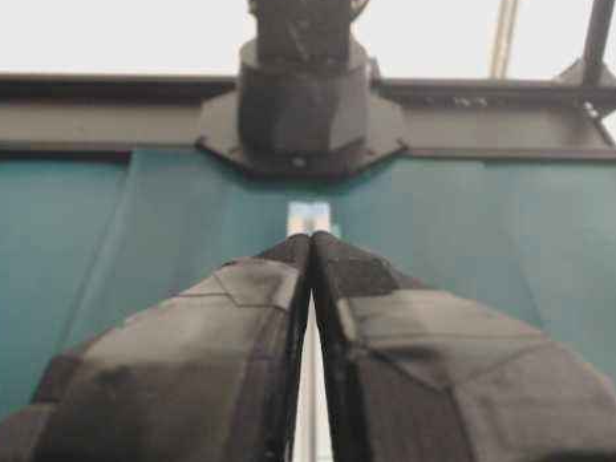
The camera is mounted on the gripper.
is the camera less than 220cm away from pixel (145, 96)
Yep.
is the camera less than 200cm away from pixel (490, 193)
Yep.
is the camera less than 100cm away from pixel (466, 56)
Nope.
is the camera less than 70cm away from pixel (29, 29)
Nope.
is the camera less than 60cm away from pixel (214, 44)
Nope.
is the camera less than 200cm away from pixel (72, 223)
Yep.
